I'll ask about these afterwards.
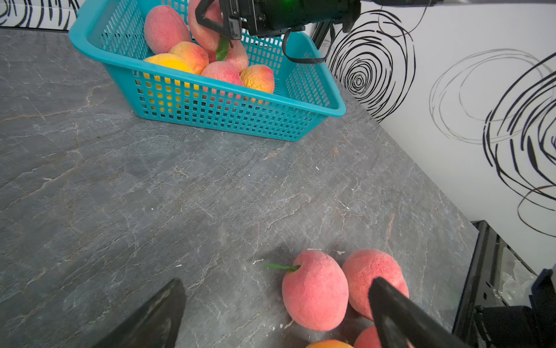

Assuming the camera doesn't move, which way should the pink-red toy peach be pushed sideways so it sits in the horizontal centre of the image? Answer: right
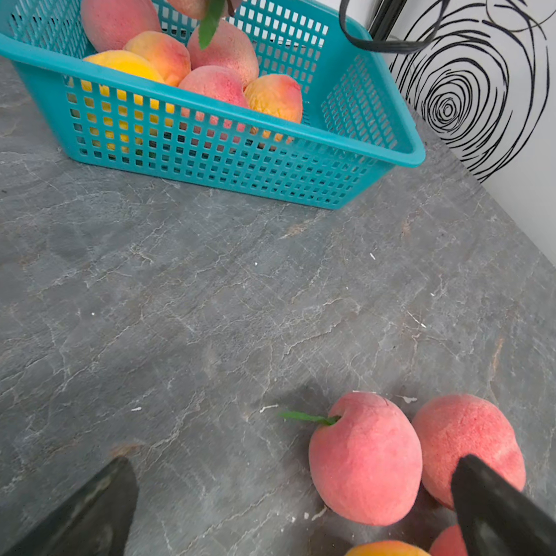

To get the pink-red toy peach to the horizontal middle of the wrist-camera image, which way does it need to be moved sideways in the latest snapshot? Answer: right
